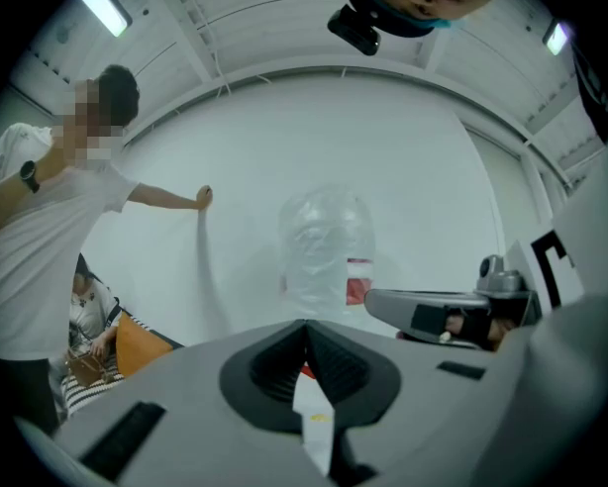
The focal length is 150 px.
The range from the camera to the point at (299, 220) is 338 mm.
Of the point at (349, 236) and the point at (205, 246), the shallower in depth is the point at (349, 236).
A string stretched from the point at (349, 236) to the point at (263, 120) would measure 1032 mm.
Checking the point at (263, 120) against the point at (331, 309), the one with less depth is the point at (331, 309).
The depth of the point at (286, 293) is 334 mm.
